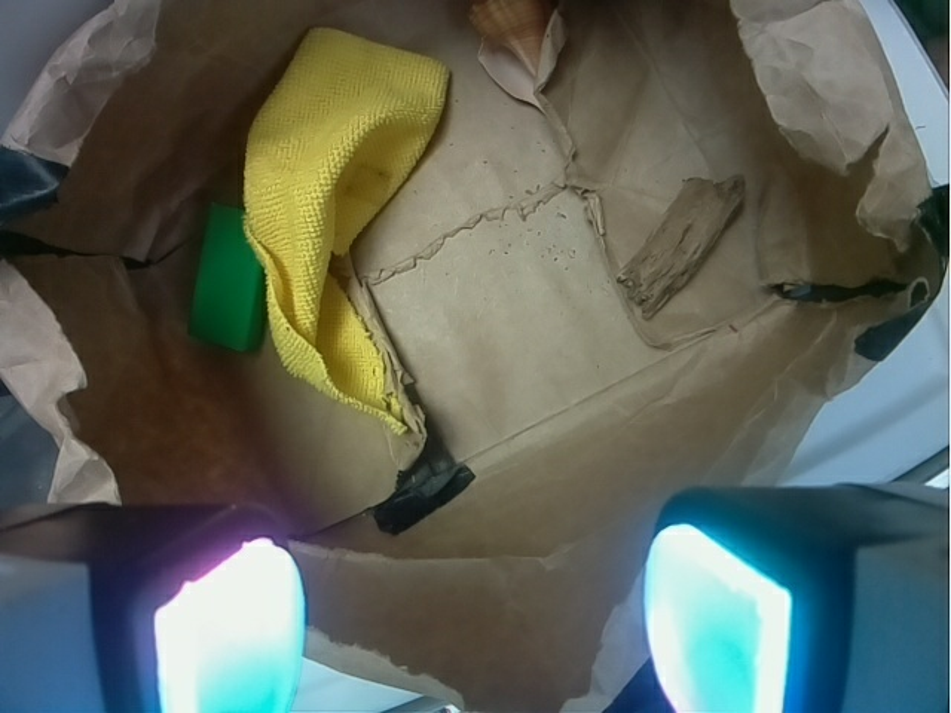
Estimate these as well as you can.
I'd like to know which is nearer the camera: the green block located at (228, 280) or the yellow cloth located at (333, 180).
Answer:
The yellow cloth
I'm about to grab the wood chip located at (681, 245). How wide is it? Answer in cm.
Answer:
2.4 cm
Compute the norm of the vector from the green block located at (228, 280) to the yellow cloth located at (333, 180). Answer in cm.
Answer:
6.9 cm
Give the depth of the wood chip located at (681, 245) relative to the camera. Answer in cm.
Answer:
20.4 cm
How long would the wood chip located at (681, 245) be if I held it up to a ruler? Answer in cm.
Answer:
6.5 cm
